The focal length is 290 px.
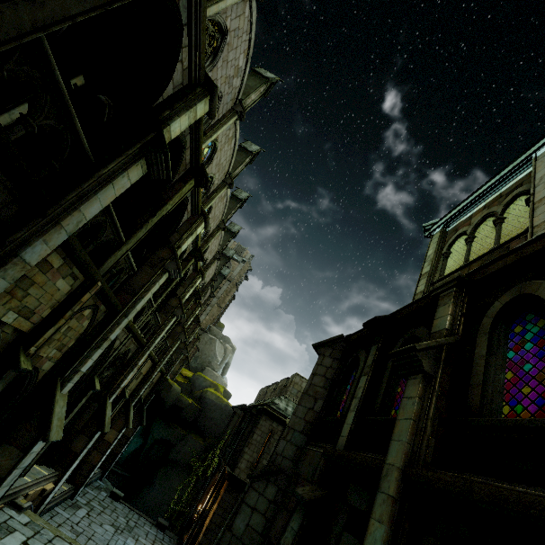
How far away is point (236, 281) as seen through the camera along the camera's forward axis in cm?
4973

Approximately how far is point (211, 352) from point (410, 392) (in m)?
39.8

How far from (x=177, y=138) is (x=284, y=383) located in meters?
21.3

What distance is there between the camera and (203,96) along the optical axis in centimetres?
814

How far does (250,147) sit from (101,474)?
28576 millimetres

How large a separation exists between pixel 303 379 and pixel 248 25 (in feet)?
74.1

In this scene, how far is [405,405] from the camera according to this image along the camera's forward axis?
4.48 meters

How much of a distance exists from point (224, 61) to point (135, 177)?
10.8 m

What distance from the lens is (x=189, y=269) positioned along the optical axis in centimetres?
1736

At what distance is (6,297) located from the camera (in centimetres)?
597

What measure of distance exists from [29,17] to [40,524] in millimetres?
13604

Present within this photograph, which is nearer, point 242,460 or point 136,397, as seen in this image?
point 242,460

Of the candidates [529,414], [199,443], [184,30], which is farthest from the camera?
[199,443]

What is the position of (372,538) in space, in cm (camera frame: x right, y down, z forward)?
(126, 335, 357)

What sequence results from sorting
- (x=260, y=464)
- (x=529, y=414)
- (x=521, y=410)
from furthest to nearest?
(x=260, y=464), (x=529, y=414), (x=521, y=410)

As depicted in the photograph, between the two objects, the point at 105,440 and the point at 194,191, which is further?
the point at 105,440

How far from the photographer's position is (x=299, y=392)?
22.3m

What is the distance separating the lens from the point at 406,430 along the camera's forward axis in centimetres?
412

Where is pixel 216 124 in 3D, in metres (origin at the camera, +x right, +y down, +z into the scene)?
(-3.19, -8.32, 16.35)

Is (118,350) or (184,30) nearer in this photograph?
(184,30)

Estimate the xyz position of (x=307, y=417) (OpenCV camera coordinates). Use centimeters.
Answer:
(100, 424, 831)

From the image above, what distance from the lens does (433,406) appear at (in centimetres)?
415

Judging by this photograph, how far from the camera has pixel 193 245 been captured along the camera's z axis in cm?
1569
